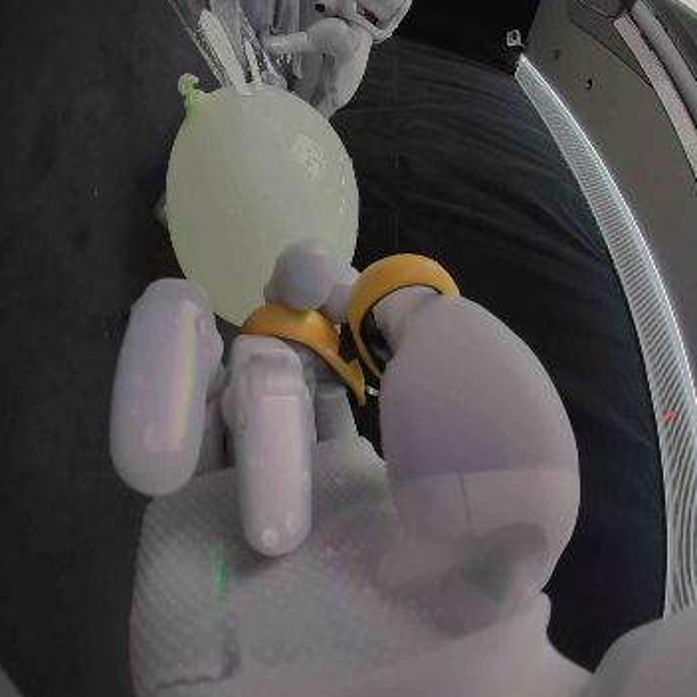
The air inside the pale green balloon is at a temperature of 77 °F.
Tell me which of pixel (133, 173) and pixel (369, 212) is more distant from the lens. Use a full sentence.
As for pixel (133, 173) and pixel (369, 212), the farther away is pixel (369, 212).

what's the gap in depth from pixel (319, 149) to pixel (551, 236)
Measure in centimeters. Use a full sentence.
Along the optical axis, pixel (551, 236) lies beyond pixel (319, 149) by 88.8cm.

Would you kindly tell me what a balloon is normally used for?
A balloon is normally used as a decoration or a toy, often at parties.

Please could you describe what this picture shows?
It shows a pale grey robotic gripper with orange parts near a pale green, tied balloon, with dark material around it and part of another robot at the top.

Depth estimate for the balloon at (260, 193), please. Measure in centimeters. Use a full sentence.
In this image, the depth of the balloon at (260, 193) is roughly 14.6cm.

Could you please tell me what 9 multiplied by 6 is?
9 multiplied by 6 is 54.

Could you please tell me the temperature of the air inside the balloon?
77 °F

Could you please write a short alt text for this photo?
A robotic gripper with orange ring-shaped parts beside a pale green balloon on a dark surface.

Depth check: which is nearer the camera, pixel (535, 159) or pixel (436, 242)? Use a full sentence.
Between pixel (535, 159) and pixel (436, 242), the one more in the foreground is pixel (436, 242).

